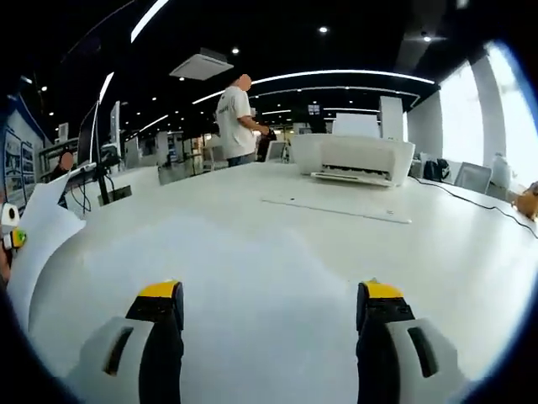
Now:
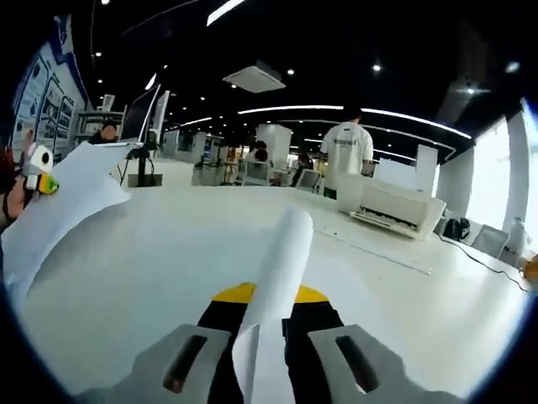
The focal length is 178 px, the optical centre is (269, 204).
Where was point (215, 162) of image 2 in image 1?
[182, 157]
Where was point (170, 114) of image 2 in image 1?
[126, 123]
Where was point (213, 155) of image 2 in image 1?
[179, 151]
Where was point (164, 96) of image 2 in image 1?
[115, 108]
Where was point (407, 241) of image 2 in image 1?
[380, 190]
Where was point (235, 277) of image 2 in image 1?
[174, 271]
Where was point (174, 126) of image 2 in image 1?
[134, 134]
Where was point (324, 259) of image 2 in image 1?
[275, 231]
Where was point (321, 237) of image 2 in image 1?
[275, 207]
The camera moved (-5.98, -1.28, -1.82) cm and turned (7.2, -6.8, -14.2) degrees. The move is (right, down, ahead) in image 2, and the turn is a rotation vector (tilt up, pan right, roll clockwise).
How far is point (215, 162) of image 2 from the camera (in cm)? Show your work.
Match in image 1: (182, 157)
Lens distortion: too large to triangulate
Depth by eye ≈ 511.8 cm
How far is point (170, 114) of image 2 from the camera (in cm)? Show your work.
Match in image 1: (126, 123)
Lens distortion: too large to triangulate
Depth by eye ≈ 470.7 cm
